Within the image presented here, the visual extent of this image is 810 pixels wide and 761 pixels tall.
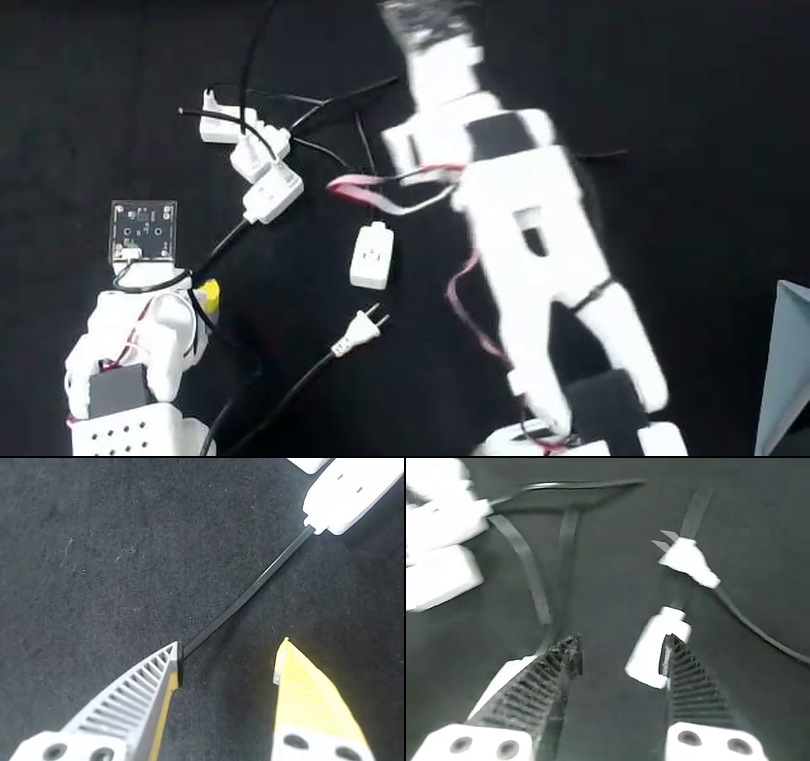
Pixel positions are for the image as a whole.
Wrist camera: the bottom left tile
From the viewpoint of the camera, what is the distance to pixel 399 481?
161 millimetres

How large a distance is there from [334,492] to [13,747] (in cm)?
22.3

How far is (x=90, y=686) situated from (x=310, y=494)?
0.528 ft

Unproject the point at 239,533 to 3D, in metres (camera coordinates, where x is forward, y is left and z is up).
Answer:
(0.169, -0.026, 0.043)

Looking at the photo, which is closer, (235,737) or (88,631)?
(235,737)

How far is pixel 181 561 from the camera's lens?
17.1cm

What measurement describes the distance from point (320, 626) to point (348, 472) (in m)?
0.079

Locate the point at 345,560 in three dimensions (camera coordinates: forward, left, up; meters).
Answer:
(0.156, -0.081, 0.025)

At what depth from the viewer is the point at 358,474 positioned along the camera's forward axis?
0.142m

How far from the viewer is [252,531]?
0.551 feet

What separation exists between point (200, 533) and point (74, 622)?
0.093 meters

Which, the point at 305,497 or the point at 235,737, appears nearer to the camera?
the point at 235,737

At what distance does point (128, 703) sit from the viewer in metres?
0.091

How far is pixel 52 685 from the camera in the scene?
0.550ft

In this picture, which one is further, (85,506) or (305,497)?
(85,506)

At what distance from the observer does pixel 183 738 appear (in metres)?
0.150

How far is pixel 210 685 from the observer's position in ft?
0.504
